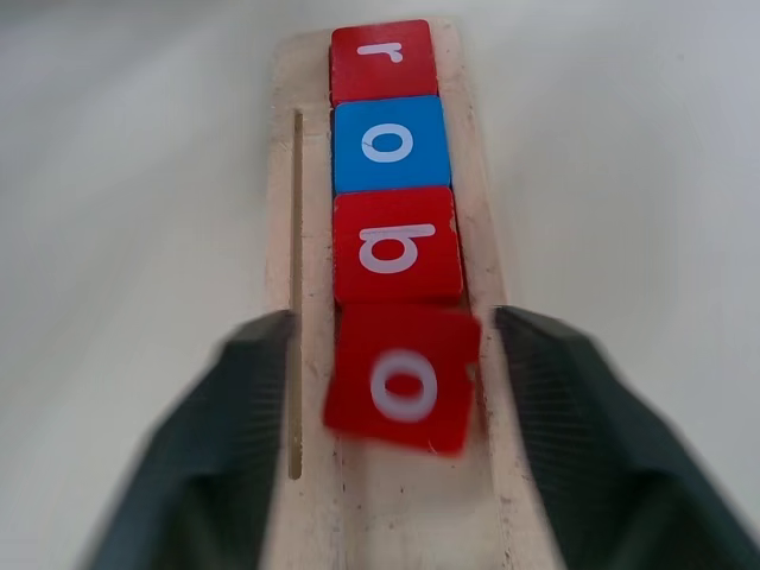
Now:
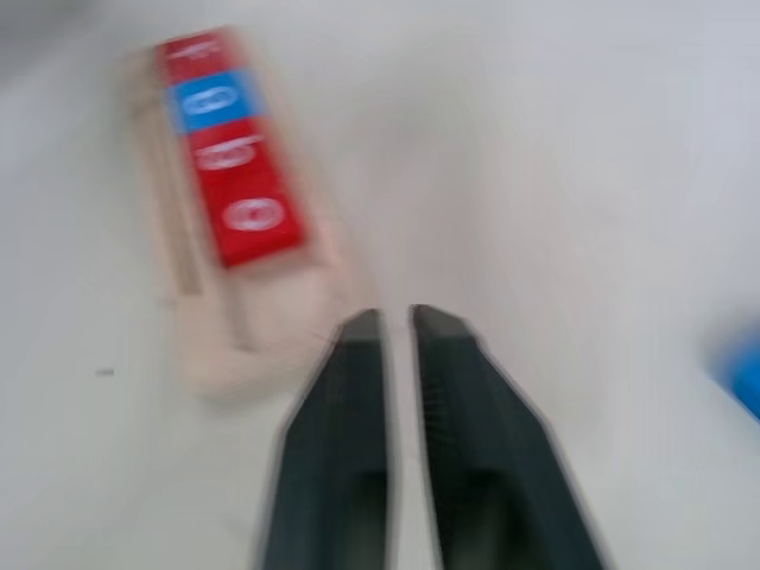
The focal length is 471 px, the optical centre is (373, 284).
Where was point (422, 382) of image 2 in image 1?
on the gripper
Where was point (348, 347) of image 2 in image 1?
on the gripper
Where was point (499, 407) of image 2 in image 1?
on the gripper
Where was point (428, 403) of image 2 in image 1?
on the gripper
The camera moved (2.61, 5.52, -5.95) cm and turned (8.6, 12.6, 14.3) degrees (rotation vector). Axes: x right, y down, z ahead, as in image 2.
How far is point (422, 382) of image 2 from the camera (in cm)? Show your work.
Same point in image 1: it moves with the camera, so can't triangulate
Estimated depth ≈ 8.0 cm
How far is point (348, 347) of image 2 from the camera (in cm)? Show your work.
Same point in image 1: it moves with the camera, so can't triangulate
Estimated depth ≈ 7.8 cm
